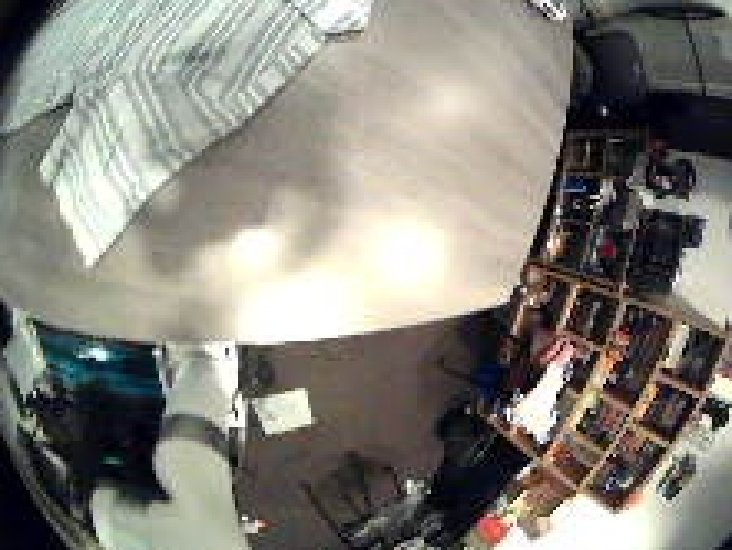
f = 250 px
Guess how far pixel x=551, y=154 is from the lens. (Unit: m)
Roughly 0.405 meters.
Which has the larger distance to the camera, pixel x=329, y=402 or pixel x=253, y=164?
Pixel x=329, y=402.
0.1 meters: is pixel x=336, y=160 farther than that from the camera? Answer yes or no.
Yes.
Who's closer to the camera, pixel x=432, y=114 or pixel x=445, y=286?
Pixel x=432, y=114.
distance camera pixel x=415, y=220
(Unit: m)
Roughly 0.333 meters.
